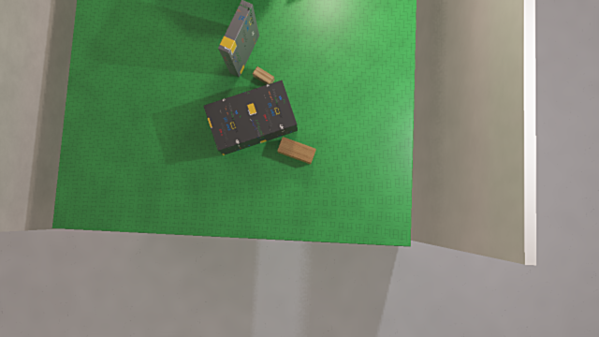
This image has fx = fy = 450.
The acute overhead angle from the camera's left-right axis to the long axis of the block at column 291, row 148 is 20°.
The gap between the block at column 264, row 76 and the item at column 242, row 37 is 2.8 centimetres.
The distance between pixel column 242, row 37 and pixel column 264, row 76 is 10.9 centimetres.
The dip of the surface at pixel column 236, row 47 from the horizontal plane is 89°.
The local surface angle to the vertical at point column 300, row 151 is 90°.
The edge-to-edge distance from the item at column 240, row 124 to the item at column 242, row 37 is 5.9 centimetres.
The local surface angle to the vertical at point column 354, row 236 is 90°.
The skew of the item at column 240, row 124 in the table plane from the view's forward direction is 72°.
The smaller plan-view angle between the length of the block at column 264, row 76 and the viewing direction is 57°.
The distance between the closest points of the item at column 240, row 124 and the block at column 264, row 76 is 1.5 centimetres.
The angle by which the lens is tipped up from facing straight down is 6°.
